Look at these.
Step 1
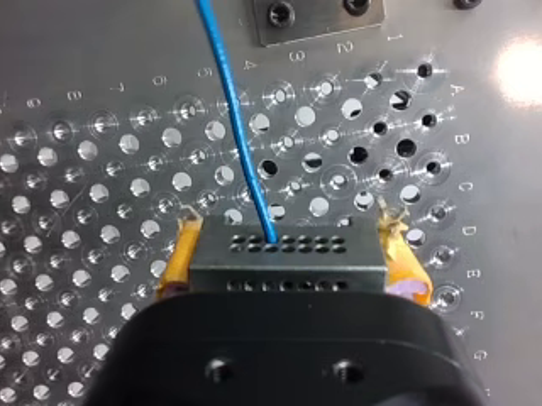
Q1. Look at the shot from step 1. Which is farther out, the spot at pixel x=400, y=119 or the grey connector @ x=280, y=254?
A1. the spot at pixel x=400, y=119

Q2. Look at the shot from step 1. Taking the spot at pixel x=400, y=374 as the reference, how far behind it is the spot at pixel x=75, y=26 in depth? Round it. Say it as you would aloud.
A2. fifteen centimetres

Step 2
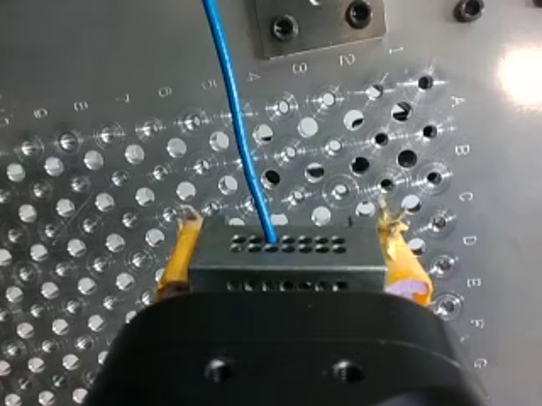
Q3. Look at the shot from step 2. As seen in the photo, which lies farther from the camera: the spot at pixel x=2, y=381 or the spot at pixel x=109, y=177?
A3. the spot at pixel x=2, y=381

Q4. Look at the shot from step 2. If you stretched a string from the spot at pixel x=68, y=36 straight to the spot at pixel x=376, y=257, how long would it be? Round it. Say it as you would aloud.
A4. eighteen centimetres

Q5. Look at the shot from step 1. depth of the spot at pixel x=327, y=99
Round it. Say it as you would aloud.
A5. twenty-two centimetres

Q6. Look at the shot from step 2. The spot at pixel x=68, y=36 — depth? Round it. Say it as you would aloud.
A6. twenty-three centimetres

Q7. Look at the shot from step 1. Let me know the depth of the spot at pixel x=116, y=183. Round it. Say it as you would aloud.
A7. twenty-four centimetres

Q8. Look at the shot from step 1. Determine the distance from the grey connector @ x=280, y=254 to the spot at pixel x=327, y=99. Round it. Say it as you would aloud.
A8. twelve centimetres

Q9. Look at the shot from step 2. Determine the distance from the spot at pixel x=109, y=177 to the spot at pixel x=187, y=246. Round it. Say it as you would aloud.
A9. thirteen centimetres

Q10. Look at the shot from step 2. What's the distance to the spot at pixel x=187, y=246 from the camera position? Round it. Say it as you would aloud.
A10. thirteen centimetres

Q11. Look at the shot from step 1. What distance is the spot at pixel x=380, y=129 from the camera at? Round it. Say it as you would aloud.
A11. twenty-two centimetres

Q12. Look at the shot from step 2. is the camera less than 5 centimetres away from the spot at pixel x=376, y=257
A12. no

